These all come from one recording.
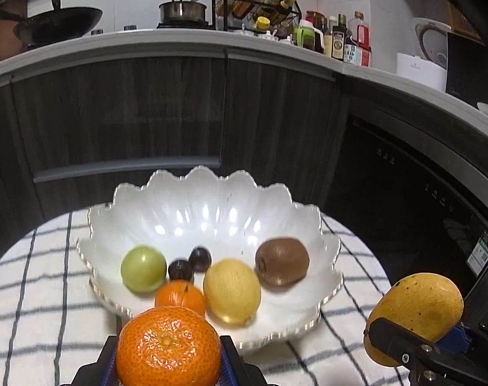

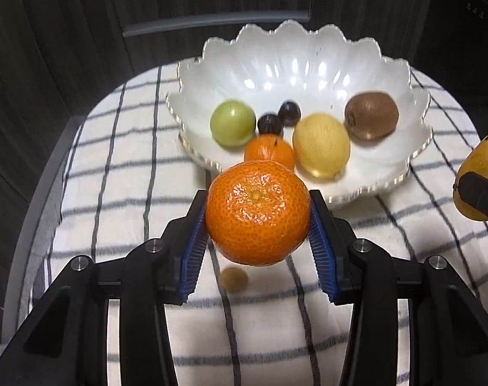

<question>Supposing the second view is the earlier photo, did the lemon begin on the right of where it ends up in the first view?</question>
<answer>yes</answer>
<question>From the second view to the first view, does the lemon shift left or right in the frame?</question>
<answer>left</answer>
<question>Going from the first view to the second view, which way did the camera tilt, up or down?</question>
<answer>down</answer>
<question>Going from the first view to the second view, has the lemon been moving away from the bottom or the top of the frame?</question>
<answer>the bottom</answer>
